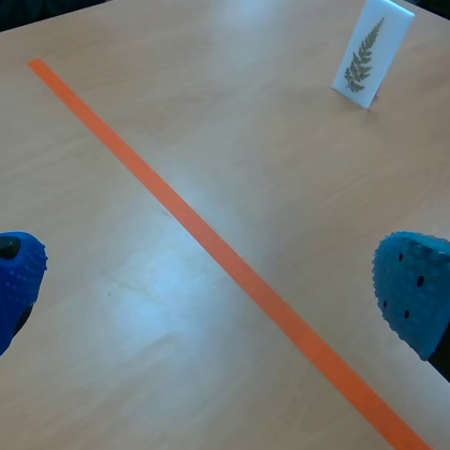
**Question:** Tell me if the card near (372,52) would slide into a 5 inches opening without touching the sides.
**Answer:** Yes

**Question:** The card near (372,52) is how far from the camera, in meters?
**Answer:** 0.469

